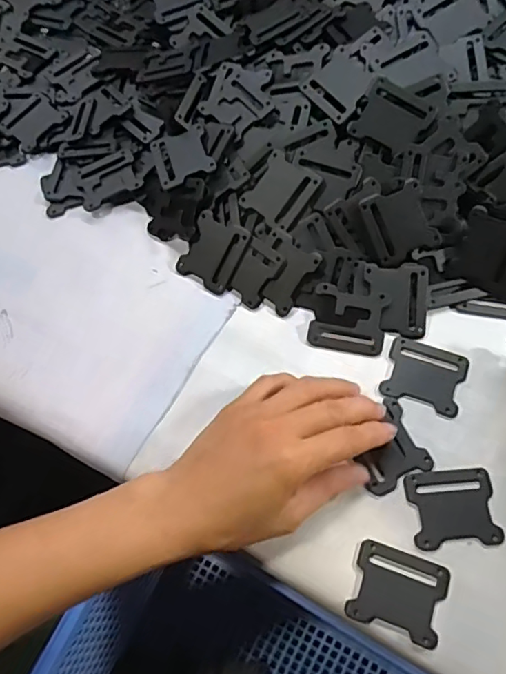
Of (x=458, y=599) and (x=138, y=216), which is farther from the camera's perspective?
(x=138, y=216)

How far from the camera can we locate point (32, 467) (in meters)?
0.695

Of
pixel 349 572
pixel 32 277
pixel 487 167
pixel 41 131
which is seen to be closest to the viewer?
pixel 349 572

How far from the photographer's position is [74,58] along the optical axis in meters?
0.484

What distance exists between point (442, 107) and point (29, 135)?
0.334 meters

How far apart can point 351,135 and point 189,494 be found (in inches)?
10.63

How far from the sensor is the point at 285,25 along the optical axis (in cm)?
43.2

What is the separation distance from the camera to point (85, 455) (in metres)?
0.351

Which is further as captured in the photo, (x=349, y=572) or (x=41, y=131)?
(x=41, y=131)

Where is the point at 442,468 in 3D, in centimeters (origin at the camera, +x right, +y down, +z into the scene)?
(11.6, 8.1, 32.8)

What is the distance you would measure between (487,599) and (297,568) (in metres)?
0.107

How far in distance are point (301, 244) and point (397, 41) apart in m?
0.174

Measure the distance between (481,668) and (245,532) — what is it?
0.478 feet

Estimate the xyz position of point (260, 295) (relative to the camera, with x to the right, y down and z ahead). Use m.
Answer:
(0.005, -0.030, 0.380)

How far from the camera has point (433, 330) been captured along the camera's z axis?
0.367 meters

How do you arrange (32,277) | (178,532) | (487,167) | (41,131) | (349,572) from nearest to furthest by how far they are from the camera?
(178,532), (349,572), (487,167), (32,277), (41,131)

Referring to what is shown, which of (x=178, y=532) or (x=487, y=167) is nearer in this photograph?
(x=178, y=532)

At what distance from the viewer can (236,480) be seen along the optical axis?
277 millimetres

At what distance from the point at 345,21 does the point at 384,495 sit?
0.365m

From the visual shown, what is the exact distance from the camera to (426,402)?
1.135 ft

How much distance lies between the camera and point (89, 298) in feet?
1.311

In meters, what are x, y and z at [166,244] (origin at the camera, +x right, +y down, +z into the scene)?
(-0.066, -0.071, 0.409)

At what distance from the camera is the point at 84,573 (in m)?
0.273
